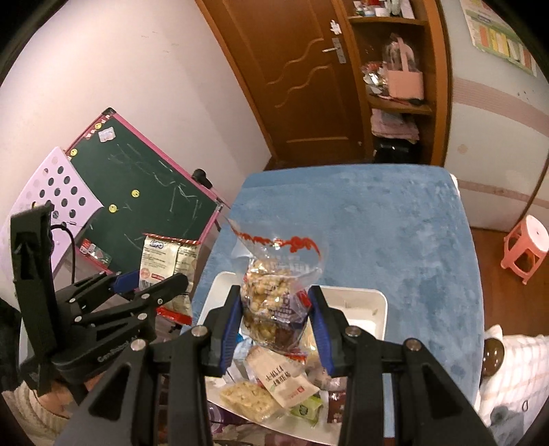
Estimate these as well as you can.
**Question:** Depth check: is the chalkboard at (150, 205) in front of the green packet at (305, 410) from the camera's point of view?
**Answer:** no

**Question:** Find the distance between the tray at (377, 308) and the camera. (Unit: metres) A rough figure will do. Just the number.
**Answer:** 0.31

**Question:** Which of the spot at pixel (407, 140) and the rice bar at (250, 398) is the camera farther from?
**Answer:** spot at pixel (407, 140)

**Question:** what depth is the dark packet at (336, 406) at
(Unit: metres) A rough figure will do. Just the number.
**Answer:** 0.24

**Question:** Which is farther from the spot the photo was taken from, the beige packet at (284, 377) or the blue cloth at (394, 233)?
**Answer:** blue cloth

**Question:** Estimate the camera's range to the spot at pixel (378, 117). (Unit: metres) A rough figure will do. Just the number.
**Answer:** 1.01

